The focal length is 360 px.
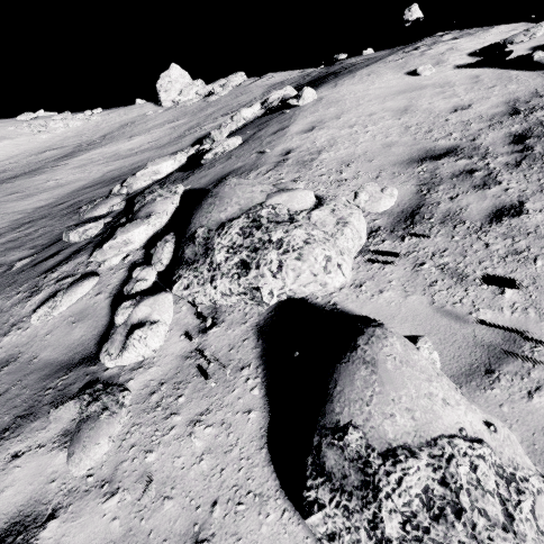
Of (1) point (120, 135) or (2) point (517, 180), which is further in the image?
(1) point (120, 135)

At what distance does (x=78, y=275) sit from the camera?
6021 millimetres

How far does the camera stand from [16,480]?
131 inches

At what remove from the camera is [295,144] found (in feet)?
24.7

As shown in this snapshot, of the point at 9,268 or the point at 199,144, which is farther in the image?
the point at 199,144

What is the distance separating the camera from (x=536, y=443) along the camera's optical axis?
2.55 meters

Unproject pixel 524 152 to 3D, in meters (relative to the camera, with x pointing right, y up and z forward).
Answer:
(4.05, 1.94, 5.58)

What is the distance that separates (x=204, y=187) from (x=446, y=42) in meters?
10.5

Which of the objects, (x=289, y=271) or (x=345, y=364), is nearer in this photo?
(x=345, y=364)

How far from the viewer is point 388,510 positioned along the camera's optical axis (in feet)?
7.38

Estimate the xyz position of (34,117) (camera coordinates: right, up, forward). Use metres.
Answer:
(-24.03, 15.73, 35.12)

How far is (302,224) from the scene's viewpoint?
3880 mm

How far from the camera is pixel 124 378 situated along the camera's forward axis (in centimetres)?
408

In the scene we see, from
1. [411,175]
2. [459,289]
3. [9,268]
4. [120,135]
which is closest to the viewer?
[459,289]

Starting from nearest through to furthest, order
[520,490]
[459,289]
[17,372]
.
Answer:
[520,490] < [459,289] < [17,372]

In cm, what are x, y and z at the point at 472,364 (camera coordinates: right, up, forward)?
(170, -77, 312)

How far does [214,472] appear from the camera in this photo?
9.79ft

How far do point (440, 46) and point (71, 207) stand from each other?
13.4 metres

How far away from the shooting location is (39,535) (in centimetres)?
294

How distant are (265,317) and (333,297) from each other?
2.67 feet

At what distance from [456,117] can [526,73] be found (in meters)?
2.96

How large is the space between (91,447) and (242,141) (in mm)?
8167

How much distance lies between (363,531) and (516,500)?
88 cm
